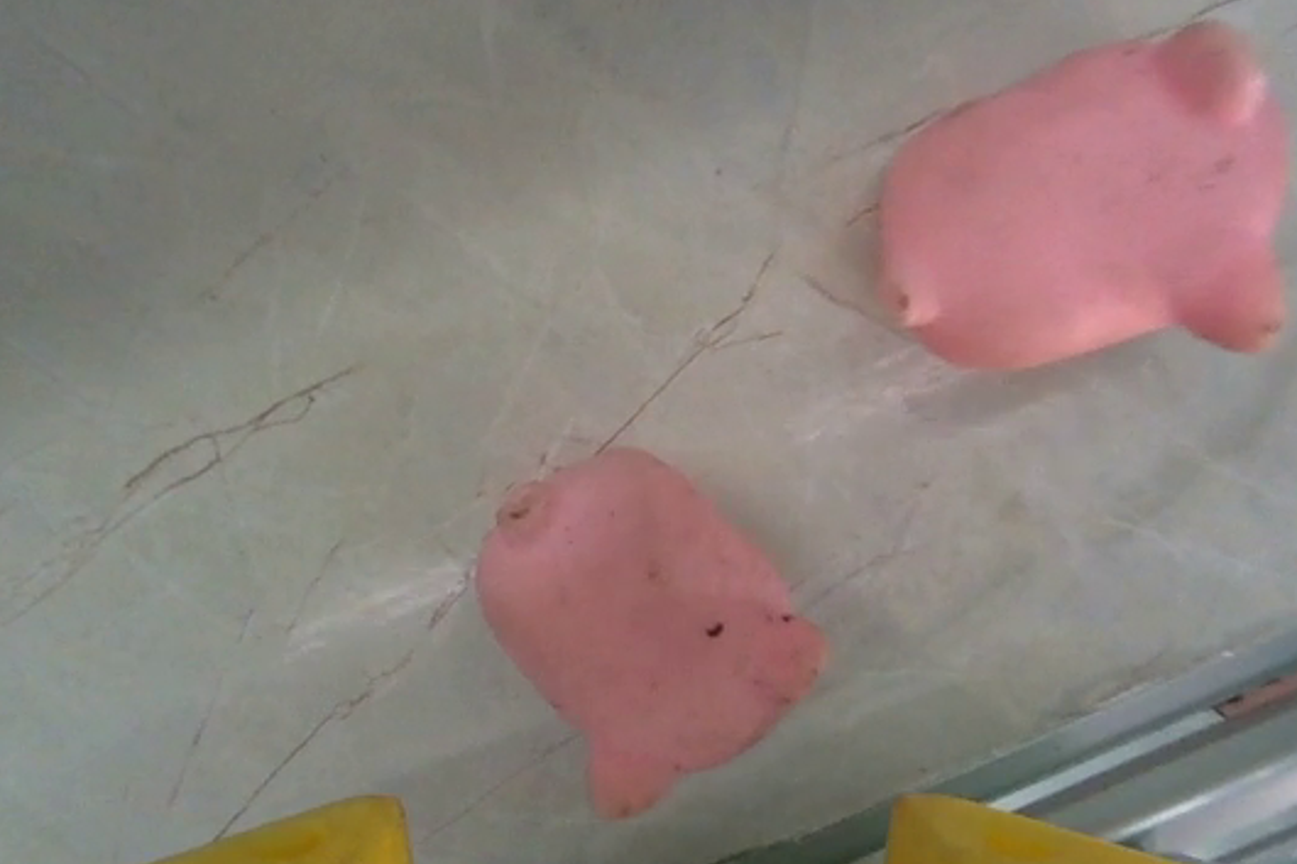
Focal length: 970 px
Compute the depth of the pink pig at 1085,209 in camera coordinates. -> 4 inches
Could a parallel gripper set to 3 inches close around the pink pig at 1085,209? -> yes
